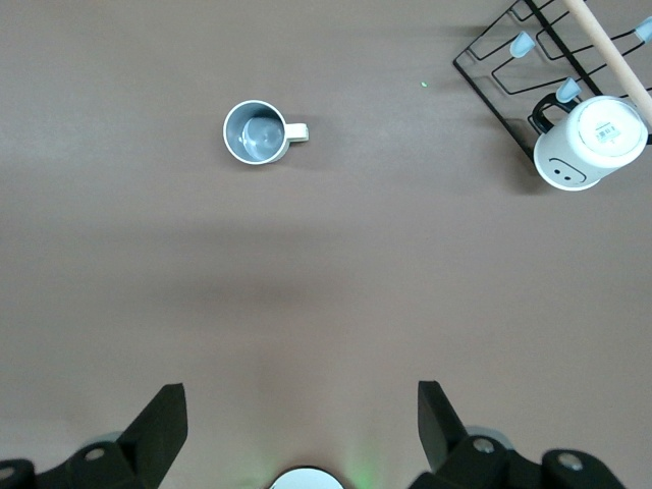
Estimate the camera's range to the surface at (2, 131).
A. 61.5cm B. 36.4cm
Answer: A.
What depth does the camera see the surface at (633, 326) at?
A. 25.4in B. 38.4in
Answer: A.
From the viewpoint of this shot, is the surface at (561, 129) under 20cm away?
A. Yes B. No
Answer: B.
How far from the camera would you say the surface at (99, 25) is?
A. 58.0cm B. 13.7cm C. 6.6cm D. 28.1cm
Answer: A.
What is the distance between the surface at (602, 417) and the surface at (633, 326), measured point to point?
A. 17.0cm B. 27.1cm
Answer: A.
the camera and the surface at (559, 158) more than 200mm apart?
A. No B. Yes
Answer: B.
